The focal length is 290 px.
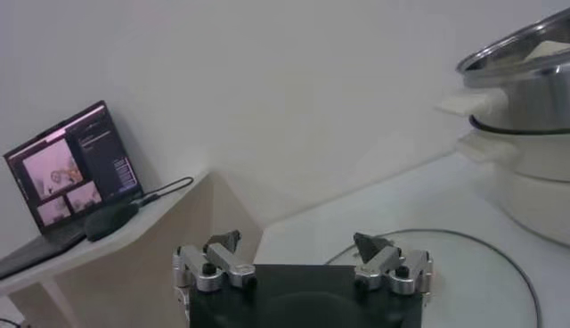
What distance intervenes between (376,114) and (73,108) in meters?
0.768

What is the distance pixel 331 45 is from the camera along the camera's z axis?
62.5 cm

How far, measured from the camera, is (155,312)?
0.909 metres

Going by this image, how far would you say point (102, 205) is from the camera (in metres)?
0.781

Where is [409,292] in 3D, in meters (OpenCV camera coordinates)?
(0.060, 0.062, 0.142)

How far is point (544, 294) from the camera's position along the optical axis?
0.940ft

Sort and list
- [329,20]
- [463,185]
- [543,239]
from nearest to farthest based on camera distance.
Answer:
1. [543,239]
2. [463,185]
3. [329,20]

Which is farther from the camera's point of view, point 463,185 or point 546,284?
point 463,185

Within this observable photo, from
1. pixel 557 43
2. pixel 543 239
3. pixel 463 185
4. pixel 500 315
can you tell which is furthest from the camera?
pixel 463 185

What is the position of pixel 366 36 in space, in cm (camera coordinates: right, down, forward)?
(16.7, -27.0, 61.0)

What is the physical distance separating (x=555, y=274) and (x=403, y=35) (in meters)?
0.484

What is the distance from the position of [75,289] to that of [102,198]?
38.8cm

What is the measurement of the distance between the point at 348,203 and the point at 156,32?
592mm

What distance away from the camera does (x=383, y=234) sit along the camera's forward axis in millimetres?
499

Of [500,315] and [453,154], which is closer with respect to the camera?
[500,315]

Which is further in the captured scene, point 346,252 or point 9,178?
point 9,178

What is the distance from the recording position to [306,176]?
0.719 m

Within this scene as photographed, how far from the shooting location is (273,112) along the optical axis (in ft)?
2.250

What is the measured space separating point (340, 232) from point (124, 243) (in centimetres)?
37.6

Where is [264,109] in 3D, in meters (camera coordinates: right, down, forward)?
(-0.053, -0.131, 0.686)

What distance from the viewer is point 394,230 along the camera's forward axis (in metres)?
0.494

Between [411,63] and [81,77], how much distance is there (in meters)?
0.791

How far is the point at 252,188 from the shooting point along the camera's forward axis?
0.750 meters
